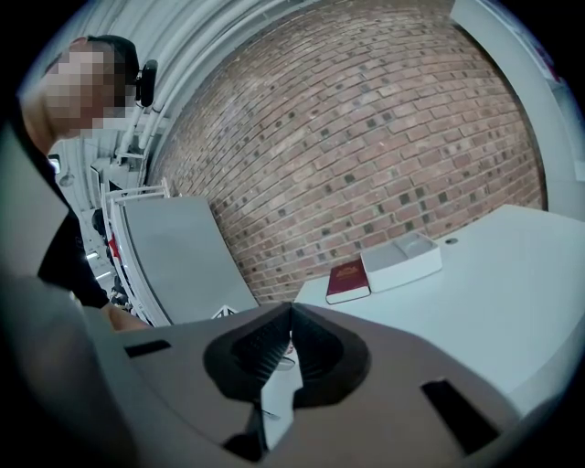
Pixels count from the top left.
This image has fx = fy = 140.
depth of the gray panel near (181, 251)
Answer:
about 22.1 inches
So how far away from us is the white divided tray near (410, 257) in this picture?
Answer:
about 13.8 inches
